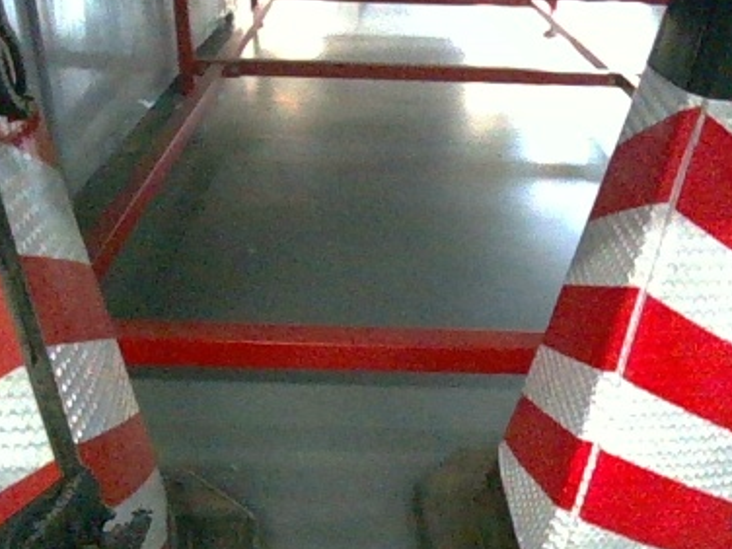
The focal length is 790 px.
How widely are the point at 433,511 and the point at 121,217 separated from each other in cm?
65.5

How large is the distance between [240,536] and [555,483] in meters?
0.310

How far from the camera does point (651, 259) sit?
539mm

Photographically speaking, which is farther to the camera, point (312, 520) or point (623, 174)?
point (312, 520)

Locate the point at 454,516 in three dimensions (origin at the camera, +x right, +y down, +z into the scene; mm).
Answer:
(93, 257, 817)

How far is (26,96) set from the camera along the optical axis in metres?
0.470

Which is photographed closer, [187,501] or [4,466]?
[4,466]

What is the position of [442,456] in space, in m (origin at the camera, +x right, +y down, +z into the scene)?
(0.092, 0.219, 0.929)

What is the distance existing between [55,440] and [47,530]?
0.425 metres

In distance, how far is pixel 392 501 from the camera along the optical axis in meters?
0.861

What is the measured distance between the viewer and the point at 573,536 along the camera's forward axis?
2.026 ft

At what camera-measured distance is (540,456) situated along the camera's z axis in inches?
26.40

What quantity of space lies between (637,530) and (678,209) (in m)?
0.264

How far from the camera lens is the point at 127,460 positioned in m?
0.589

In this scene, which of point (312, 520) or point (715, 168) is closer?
point (715, 168)

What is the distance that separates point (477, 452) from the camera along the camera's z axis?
35.99 inches

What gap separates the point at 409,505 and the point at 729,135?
0.525 meters

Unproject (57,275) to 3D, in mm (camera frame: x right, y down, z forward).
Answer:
(-195, 1, 500)

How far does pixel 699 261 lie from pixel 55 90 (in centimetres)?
106.0

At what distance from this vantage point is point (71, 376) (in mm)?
500

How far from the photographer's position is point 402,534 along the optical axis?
81.7 cm
